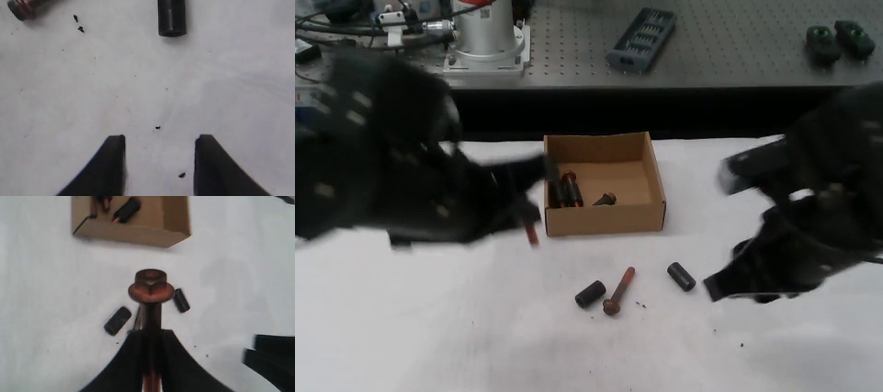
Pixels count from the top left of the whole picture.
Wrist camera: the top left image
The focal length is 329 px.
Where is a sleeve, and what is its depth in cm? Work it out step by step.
Position in the image: (171, 7)
Opposite edges: (157, 8), (185, 7)
Size in pixels = √((185 − 157)² + (8 − 7)²) = 28 px
Actual size ≈ 1.8 cm
Distance from the camera = focal length × actual size ÷ size in pixels = 329 × 1.8 ÷ 28 = 21.2 cm
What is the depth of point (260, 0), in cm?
22.1
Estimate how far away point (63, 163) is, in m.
0.209
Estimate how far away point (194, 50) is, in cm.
21.7
